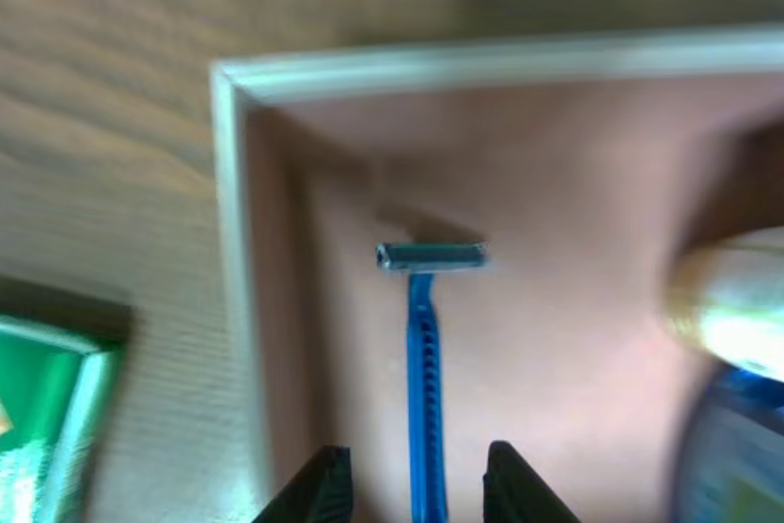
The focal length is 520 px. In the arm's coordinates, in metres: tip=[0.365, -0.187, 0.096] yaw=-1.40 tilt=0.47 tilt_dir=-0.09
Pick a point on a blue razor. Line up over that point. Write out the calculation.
Blue razor: pixel (417, 259)
Spot straight below the gripper: (367, 375)
Offset right in the picture ≈ 0.018 m
Offset up in the picture ≈ 0.043 m
Picture right, in the arm's axes = (cos(yaw), sin(yaw)) = (cos(-1.40), sin(-1.40)) = (0.170, -0.985)
Picture up, in the arm's axes = (-sin(yaw), cos(yaw)) = (0.985, 0.170)
Move = offset right × picture right + offset up × picture up = 0.018 × (0.170, -0.985) + 0.043 × (0.985, 0.170) = (0.045, -0.010) m
New position = tip + move = (0.365, -0.187) + (0.045, -0.010) = (0.410, -0.197) m
Length of the move = √(0.045² + (-0.010)²) = 0.046 m
Already lined up (within 0.02 m)? 0.046 ≥ 0.02, so no
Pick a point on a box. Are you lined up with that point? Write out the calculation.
Box: pixel (3, 379)
Spot straight below the gripper: (367, 375)
Offset right in the picture ≈ -0.113 m
Offset up in the picture ≈ 0.004 m
Picture right, in the arm's axes = (cos(yaw), sin(yaw)) = (cos(-1.40), sin(-1.40)) = (0.170, -0.985)
Picture up, in the arm's axes = (-sin(yaw), cos(yaw)) = (0.985, 0.170)
Move = offset right × picture right + offset up × picture up = -0.113 × (0.170, -0.985) + 0.004 × (0.985, 0.170) = (-0.015, 0.112) m
New position = tip + move = (0.365, -0.187) + (-0.015, 0.112) = (0.350, -0.075) m
Length of the move = √((-0.015)² + 0.112²) = 0.113 m
Lined up (within 0.02 m)? 0.113 ≥ 0.02, so no
